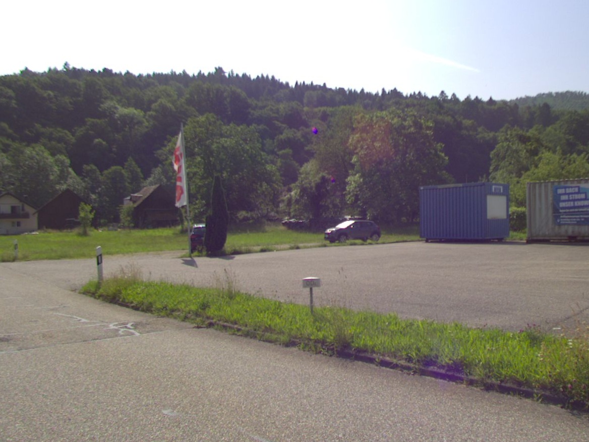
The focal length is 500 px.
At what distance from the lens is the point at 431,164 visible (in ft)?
158

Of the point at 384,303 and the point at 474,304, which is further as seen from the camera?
the point at 384,303

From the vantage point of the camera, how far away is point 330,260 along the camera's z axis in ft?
60.6

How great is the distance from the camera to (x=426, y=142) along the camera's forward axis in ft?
161

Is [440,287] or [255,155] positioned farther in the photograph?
[255,155]

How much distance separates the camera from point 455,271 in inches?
519

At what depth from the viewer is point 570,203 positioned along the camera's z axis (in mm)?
20683

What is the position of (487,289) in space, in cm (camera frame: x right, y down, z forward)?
(395, 136, 991)

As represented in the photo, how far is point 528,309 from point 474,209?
17097mm

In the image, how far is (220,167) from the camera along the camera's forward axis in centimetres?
7090

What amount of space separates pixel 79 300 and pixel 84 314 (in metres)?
2.39

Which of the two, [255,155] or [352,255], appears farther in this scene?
[255,155]

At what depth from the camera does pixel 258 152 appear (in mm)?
77721

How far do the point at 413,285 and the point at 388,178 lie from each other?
38811mm

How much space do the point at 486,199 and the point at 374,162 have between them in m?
27.5

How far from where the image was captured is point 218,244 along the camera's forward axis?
23401 mm

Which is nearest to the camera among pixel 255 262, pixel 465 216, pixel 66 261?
pixel 255 262

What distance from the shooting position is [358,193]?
60.2 meters

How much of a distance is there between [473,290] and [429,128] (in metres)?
44.1

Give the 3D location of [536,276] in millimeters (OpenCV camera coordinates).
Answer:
(5779, 1291, 11460)

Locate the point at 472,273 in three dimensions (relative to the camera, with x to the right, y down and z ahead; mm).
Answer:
(4637, 1316, 12653)

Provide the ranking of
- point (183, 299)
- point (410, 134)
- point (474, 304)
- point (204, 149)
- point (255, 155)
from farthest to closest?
point (255, 155) > point (204, 149) > point (410, 134) > point (183, 299) > point (474, 304)

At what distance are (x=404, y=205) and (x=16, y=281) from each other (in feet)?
122
